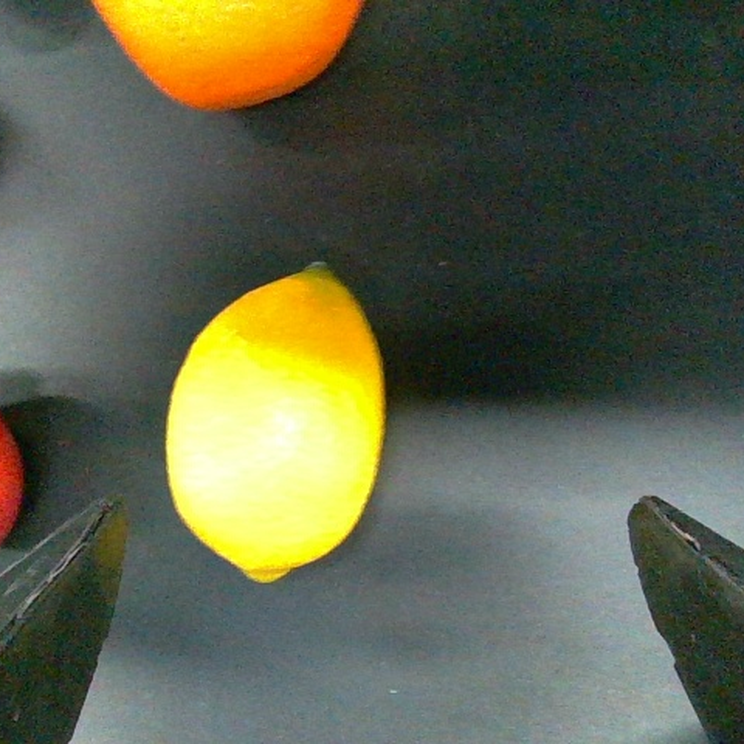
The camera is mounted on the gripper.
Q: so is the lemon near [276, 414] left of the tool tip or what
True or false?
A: true
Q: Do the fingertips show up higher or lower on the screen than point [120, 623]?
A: higher
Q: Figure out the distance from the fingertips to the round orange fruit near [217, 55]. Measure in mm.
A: ~144 mm
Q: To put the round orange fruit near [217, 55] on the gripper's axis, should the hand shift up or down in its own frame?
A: up
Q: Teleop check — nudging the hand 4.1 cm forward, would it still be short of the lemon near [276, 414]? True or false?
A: true
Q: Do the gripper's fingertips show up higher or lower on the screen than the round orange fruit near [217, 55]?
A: lower
